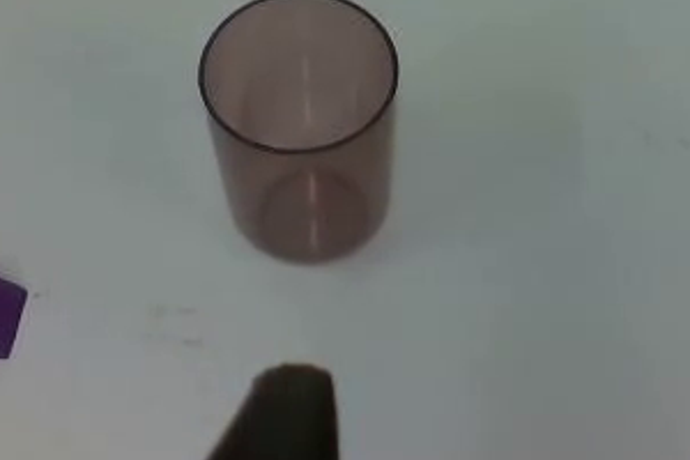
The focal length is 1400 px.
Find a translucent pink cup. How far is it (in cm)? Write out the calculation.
Position in the image: (297, 70)
Edge pixels: (210, 126), (392, 126)
Apparent size = 392 - 210 = 182 px
Physical size ≈ 6.2 cm
Distance = focal length × physical size / apparent size = 1400 × 6.2 / 182 = 47.7 cm
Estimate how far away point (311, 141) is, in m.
0.557
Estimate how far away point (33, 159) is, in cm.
58.5
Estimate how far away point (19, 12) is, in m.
0.633
